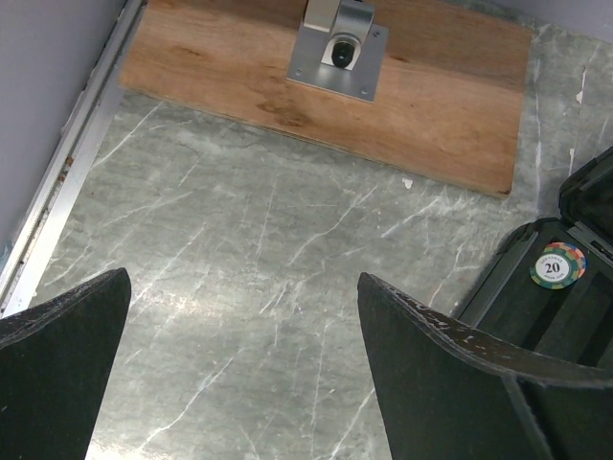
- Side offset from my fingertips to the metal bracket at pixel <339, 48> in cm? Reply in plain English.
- For the metal bracket at pixel <339, 48>: 8.5 centimeters right.
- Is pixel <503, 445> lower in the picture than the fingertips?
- Yes.
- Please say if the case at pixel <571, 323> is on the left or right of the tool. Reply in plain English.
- Right, no doubt.
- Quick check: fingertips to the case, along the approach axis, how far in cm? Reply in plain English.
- Estimated 9.9 centimeters.
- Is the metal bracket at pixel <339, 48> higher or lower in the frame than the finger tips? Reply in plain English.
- In the frame, the metal bracket at pixel <339, 48> appears higher than the finger tips.
